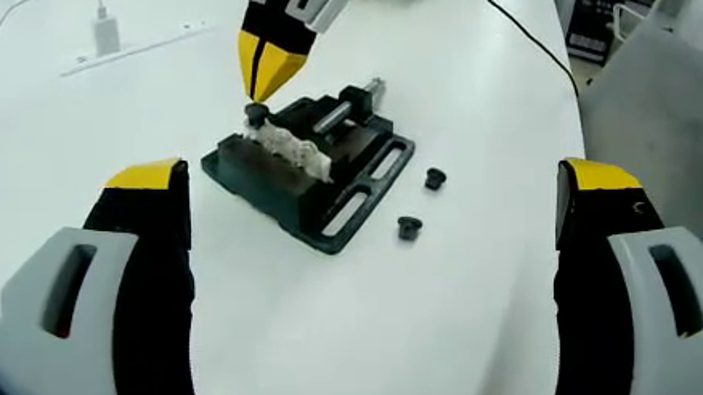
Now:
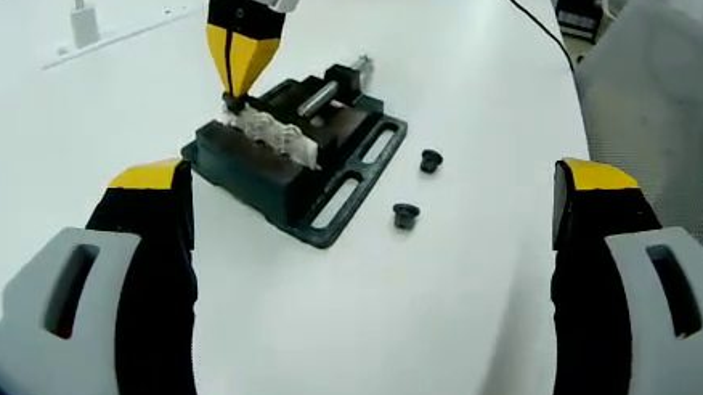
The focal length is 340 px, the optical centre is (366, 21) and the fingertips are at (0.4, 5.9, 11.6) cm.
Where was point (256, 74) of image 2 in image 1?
[276, 87]
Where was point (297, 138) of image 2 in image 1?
[313, 153]
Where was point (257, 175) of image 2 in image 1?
[273, 186]
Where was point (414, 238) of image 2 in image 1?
[417, 249]
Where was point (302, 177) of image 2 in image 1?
[315, 189]
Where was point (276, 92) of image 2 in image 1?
[293, 109]
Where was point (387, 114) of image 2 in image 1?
[396, 134]
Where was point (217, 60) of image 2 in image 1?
[244, 70]
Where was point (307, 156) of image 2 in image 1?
[321, 170]
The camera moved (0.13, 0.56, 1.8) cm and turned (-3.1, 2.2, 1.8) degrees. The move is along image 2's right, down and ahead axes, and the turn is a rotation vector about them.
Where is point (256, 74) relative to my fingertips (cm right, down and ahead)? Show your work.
Match in image 1: (276, 87)
Lens distortion: small
Without the rotation = (276, 87) rotated by (3.1, -2.2, -1.8) degrees = (265, 72)
Disparity in x = 265 - 256 = 9 px, too small to triangulate
Depth ≈ 20.1 cm
Right of the camera ≈ -6.8 cm
Down from the camera ≈ 3.3 cm
From the fingertips = (right, down, depth) - fingertips = (-6.8, 3.3, 20.1) - (0.4, 5.9, 11.6) = (-7.2, -2.6, 8.5) cm
Between the fingers? no
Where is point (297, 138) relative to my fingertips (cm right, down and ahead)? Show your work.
Match in image 1: (313, 153)
Lens distortion: small
Without the rotation = (313, 153) rotated by (3.1, -2.2, -1.8) degrees = (305, 135)
Disparity in x = 305 - 297 = 8 px, too small to triangulate
Depth ≈ 20.7 cm
Right of the camera ≈ -4.4 cm
Down from the camera ≈ 7.5 cm
From the fingertips = (right, down, depth) - fingertips = (-4.4, 7.5, 20.7) - (0.4, 5.9, 11.6) = (-4.8, 1.6, 9.1) cm
Between the fingers? no
